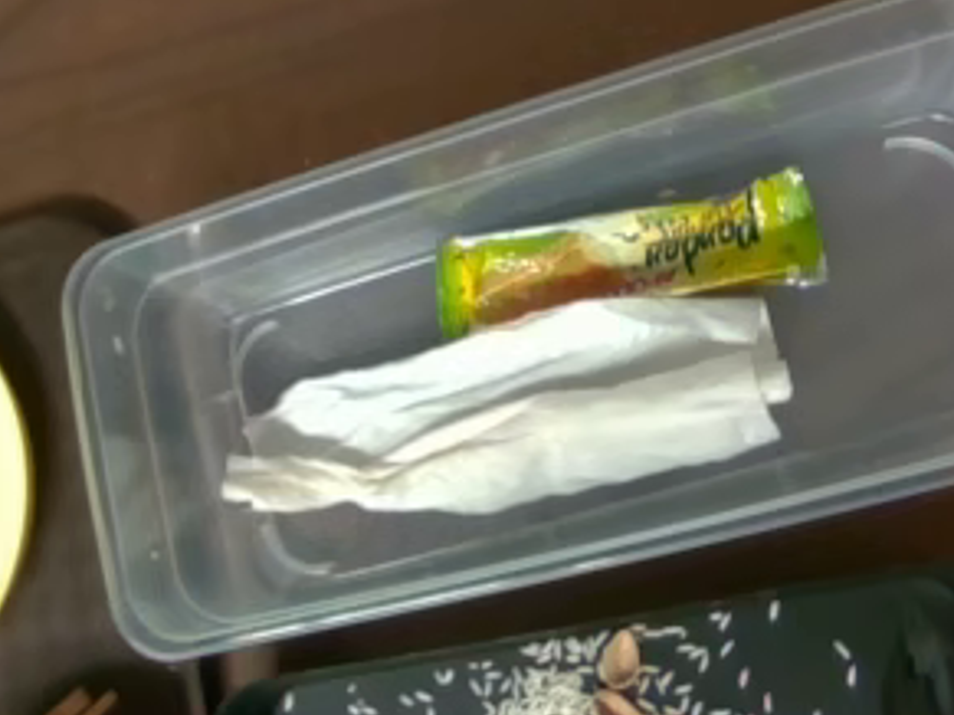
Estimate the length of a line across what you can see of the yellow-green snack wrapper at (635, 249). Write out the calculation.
Actual span ~ 12.8 cm
Opposite edges: (441, 279), (814, 223)
Apparent span = sqrt((814 - 441)**2 + (279 - 223)**2) = 377 px
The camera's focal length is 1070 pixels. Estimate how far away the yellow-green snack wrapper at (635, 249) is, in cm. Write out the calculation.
Depth = focal length * actual span / apparent span = 1070 * 12.8 / 377 = 36.3 cm
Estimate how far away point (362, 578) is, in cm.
39.8
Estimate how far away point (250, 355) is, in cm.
42.7
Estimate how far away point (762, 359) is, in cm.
34.8
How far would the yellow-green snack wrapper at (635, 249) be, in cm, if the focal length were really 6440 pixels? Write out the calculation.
Depth = focal length * actual span / apparent span = 6440 * 12.8 / 377 = 218.7 cm
